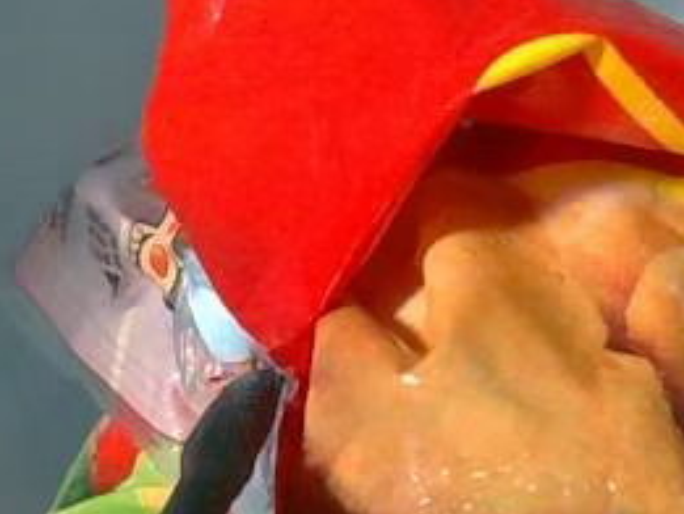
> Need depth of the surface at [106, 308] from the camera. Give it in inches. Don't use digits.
Five inches.
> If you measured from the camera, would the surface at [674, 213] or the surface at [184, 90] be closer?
The surface at [674, 213].
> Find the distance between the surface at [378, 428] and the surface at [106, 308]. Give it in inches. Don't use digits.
Three inches.
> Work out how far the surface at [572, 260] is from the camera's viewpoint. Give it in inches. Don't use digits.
Three inches.
